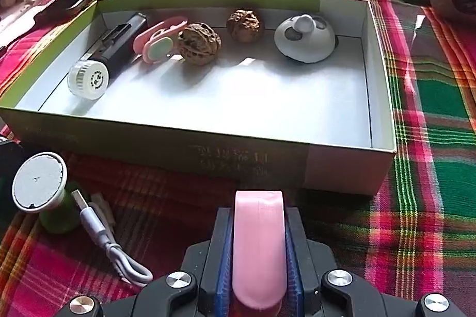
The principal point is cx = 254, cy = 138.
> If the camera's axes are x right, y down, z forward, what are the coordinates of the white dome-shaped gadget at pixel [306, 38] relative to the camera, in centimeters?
3.7, -7.0, 21.2
